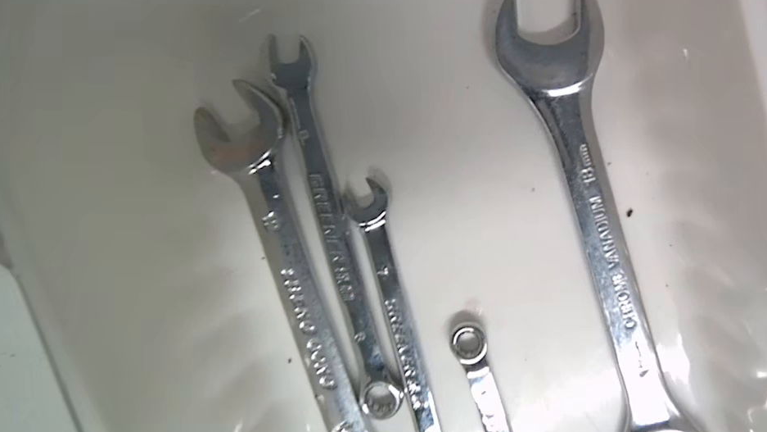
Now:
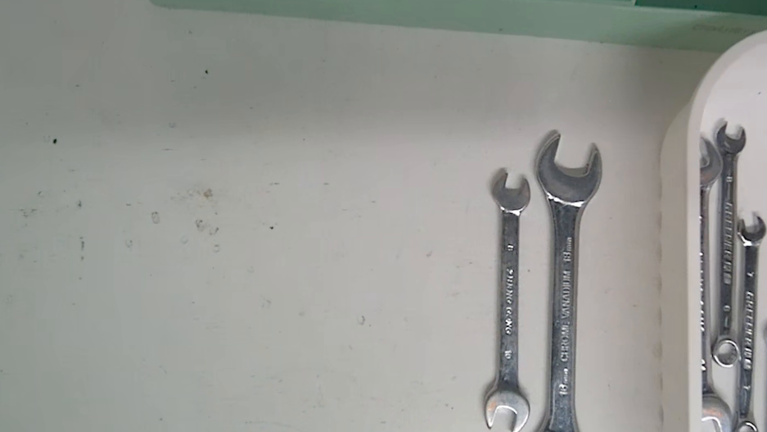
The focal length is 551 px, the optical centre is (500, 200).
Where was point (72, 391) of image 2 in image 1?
out of view
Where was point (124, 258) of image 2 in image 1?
out of view
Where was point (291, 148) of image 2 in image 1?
out of view
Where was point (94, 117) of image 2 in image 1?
out of view
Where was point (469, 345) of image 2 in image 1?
out of view
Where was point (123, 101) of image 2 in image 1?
out of view
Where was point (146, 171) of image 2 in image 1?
out of view
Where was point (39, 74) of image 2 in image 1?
out of view
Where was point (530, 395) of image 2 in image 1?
out of view
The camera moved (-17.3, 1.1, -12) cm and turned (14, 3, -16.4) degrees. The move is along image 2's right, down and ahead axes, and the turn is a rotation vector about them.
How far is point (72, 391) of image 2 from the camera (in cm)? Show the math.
Same point in image 1: out of view, so can't triangulate
Depth by eye ≈ 26.8 cm
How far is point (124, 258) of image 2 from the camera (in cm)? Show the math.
Same point in image 1: out of view, so can't triangulate
Depth by eye ≈ 27.4 cm
